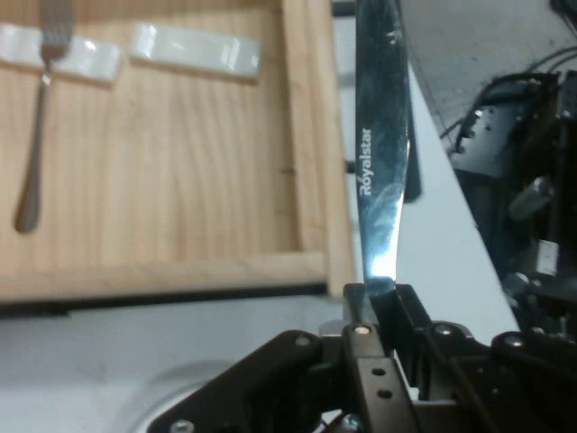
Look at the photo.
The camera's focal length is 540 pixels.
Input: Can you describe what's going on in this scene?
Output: A black robotic gripper is holding a shiny knife upright in the view, with its blade pointing toward the top of the picture. To the left, a shallow wooden tray on a white surface holds a fork and two small whitish pieces. Dark machinery and cables are visible on the right.
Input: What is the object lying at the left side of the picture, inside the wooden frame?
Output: A metal fork
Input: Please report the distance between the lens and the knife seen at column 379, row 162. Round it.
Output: 7 inches
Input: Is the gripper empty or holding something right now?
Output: The gripper is closed around a shiny metal knife.
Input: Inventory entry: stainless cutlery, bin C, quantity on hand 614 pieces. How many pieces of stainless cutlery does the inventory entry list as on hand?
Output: The entry lists 614 pieces on hand.
